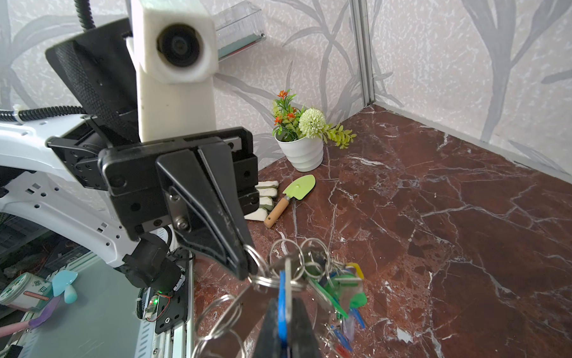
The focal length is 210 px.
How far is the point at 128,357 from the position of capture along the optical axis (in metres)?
0.425

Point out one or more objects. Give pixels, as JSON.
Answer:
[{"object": "keyring", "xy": [241, 319]}]

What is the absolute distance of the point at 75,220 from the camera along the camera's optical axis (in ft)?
1.146

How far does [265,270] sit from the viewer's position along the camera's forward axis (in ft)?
0.353

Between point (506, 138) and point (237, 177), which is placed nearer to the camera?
point (237, 177)

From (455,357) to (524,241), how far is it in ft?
0.662

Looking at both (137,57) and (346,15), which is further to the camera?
(346,15)

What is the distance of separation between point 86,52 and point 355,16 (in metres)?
0.716

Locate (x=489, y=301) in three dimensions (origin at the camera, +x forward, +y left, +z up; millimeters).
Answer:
(295, -282, -159)

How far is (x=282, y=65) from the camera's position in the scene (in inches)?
26.42

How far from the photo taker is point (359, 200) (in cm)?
49.4

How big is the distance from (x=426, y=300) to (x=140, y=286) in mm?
506

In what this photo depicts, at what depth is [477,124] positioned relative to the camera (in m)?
0.501

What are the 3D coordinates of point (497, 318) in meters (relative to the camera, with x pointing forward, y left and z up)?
(0.280, -0.279, -0.173)

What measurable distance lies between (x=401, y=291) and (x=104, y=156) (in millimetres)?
405

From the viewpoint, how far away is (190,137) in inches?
5.80

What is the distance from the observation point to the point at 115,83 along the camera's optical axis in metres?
0.166

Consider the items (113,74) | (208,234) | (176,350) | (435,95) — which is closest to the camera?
(208,234)
